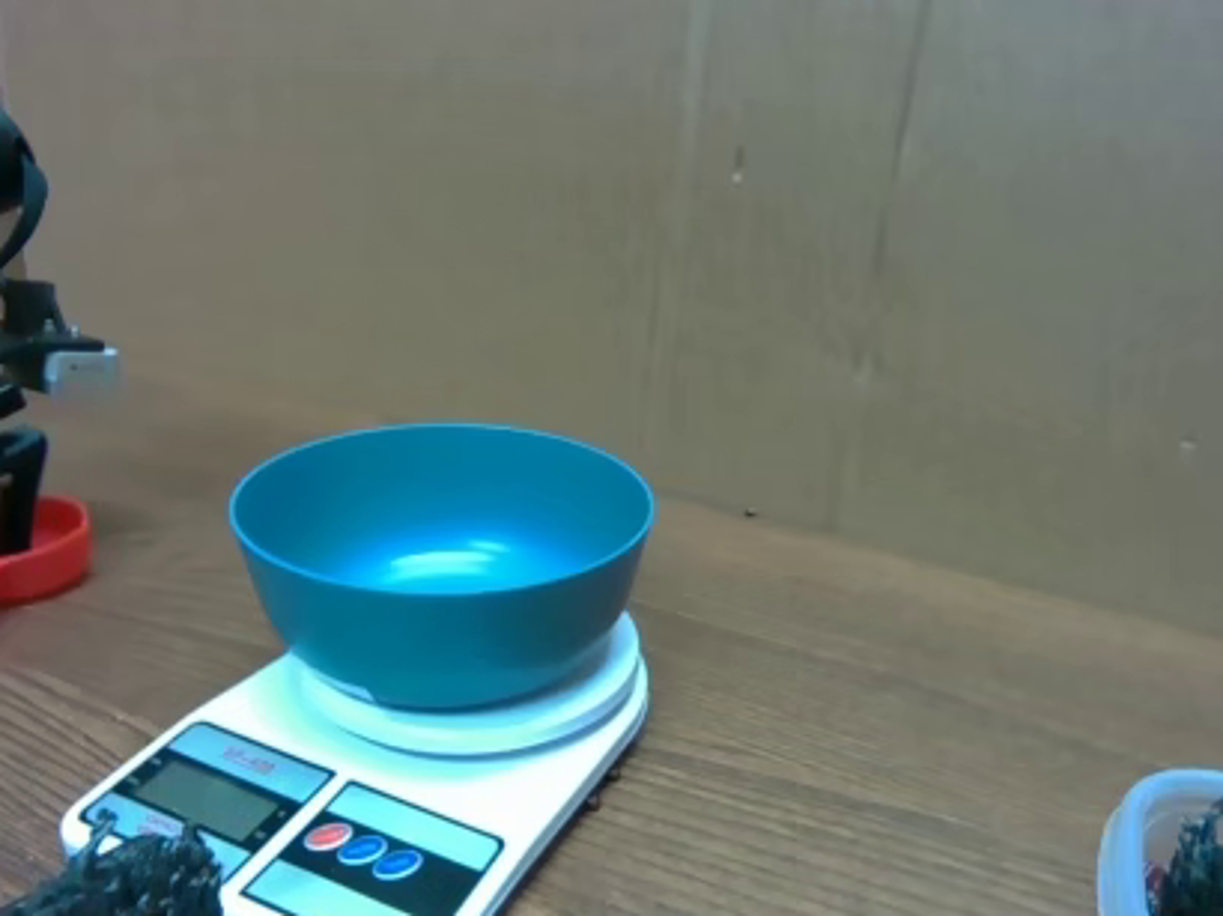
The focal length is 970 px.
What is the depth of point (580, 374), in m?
0.696
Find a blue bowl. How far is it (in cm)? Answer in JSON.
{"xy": [439, 538], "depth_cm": 46.0}
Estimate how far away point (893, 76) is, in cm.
55.1
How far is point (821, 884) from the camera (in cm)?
35.9
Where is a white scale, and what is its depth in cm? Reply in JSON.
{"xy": [380, 816], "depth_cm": 34.0}
